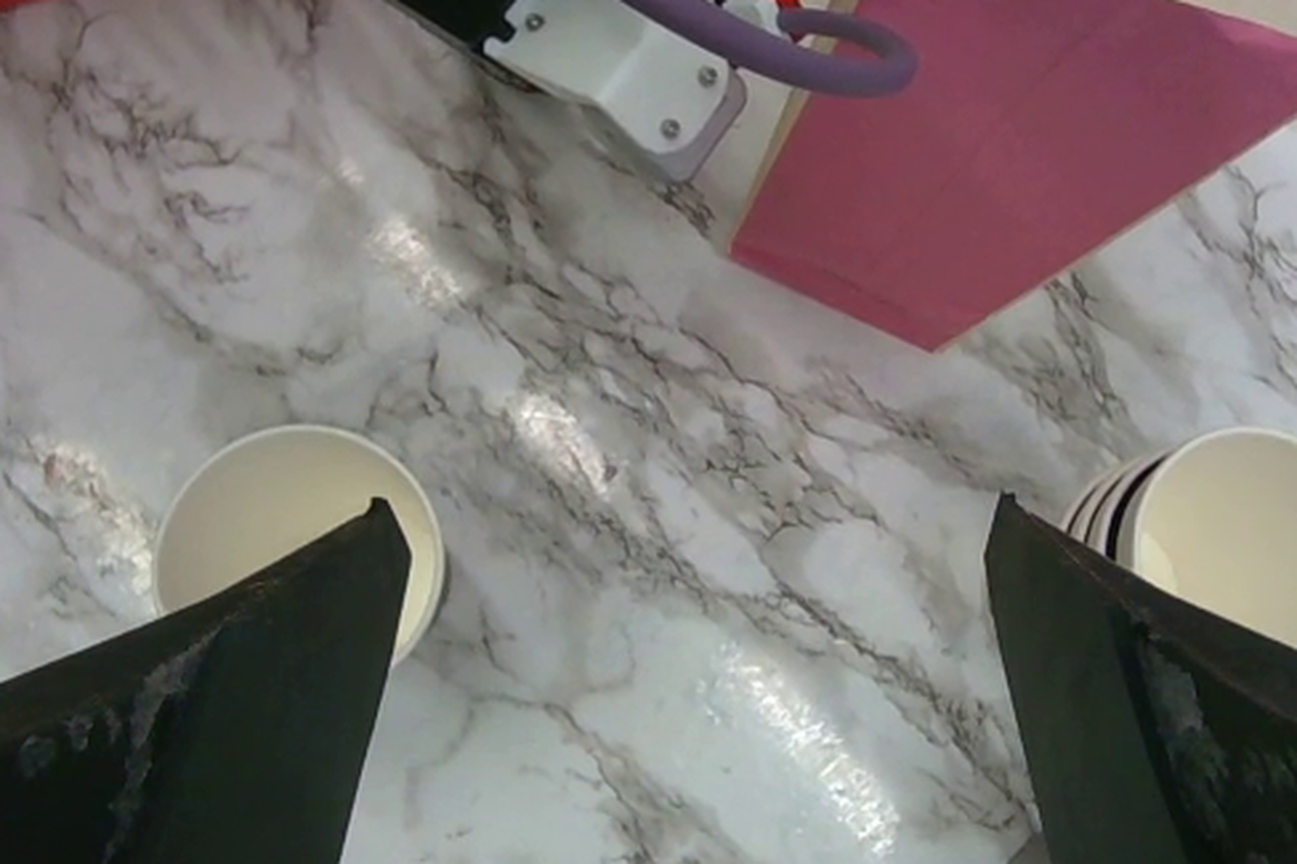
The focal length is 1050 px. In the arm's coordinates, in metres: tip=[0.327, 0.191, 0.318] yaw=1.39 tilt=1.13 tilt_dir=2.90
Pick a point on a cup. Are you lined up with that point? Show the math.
Cup: at (283, 487)
Where the gripper would land if it went straight down: (634, 630)
Offset right in the picture ≈ -0.123 m
Offset up in the picture ≈ 0.045 m
Picture right, in the arm's axes = (cos(yaw), sin(yaw)) = (cos(1.39), sin(1.39)) = (0.180, 0.984)
Picture up, in the arm's axes = (-sin(yaw), cos(yaw)) = (-0.984, 0.180)
Move = offset right × picture right + offset up × picture up = -0.123 × (0.180, 0.984) + 0.045 × (-0.984, 0.180) = (-0.066, -0.113) m
New position = tip + move = (0.327, 0.191) + (-0.066, -0.113) = (0.261, 0.078) m
Distance to move = √((-0.066)² + (-0.113)²) = 0.131 m
Lined up (within 0.02 m)? 0.131 ≥ 0.02, so no
